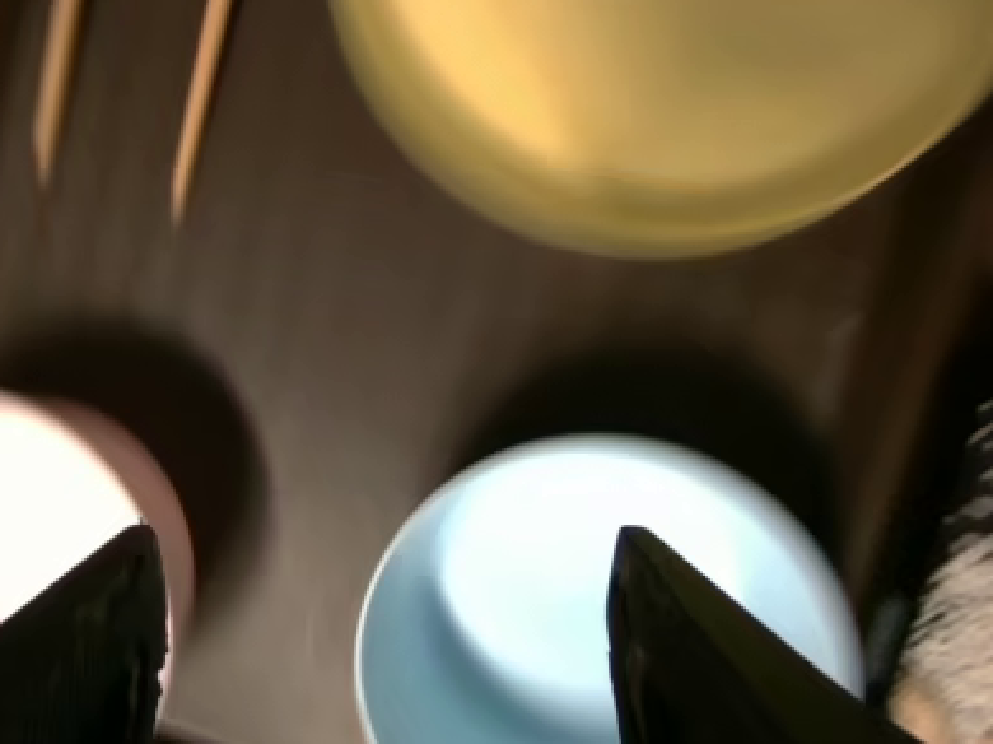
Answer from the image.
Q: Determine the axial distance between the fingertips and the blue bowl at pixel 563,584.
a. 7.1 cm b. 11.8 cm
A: b.
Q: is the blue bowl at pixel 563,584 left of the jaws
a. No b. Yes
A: a.
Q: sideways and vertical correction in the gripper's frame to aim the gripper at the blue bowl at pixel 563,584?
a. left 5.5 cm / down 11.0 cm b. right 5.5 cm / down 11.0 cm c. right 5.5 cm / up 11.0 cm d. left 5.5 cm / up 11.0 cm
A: b.
